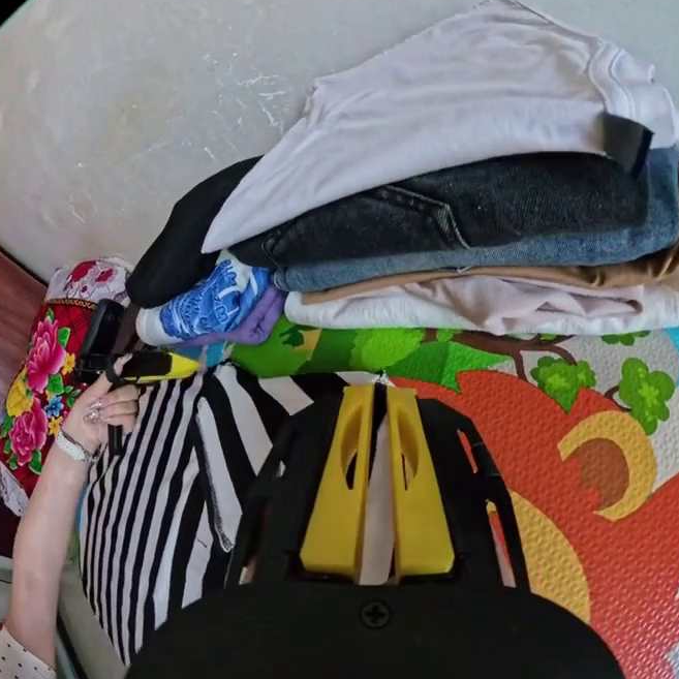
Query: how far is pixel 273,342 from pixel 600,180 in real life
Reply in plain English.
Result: Close to 0.466 m.
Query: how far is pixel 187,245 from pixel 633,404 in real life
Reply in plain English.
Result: Close to 0.620 m.
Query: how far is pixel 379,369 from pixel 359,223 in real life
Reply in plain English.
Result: Close to 0.172 m.
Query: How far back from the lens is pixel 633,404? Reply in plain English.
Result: Around 0.168 m.
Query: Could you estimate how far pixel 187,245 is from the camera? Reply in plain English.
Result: Around 0.451 m.
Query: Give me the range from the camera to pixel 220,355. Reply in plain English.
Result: 0.573 m, roughly.
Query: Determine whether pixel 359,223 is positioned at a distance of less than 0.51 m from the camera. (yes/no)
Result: Yes.
